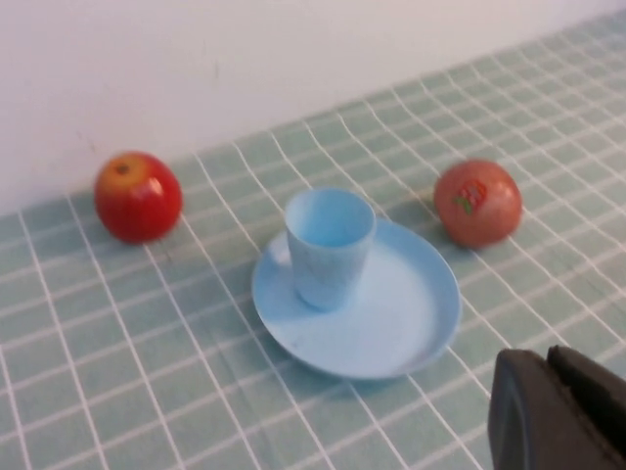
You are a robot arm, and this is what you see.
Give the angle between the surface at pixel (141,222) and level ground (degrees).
87
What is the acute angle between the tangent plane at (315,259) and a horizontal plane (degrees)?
86
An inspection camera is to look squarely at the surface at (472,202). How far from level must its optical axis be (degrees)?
32
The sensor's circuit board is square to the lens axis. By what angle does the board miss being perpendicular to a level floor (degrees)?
45
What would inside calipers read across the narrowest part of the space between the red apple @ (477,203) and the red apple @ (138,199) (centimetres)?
24
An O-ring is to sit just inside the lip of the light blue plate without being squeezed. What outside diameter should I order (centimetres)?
17
